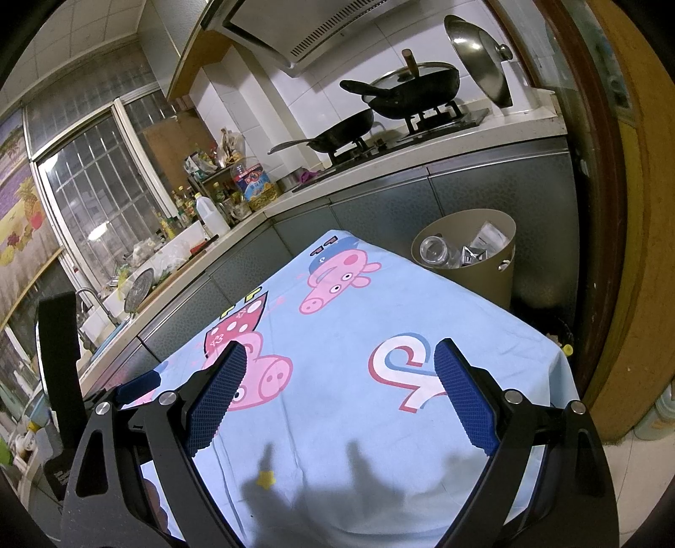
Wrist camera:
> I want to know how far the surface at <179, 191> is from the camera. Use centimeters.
130.9 cm
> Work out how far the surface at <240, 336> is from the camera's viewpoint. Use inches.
19.2 in
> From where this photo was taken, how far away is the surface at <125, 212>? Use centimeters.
121.2 cm
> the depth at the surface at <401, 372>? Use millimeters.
263 mm
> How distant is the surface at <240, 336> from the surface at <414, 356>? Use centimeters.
35.7 cm
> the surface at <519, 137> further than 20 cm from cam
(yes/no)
yes
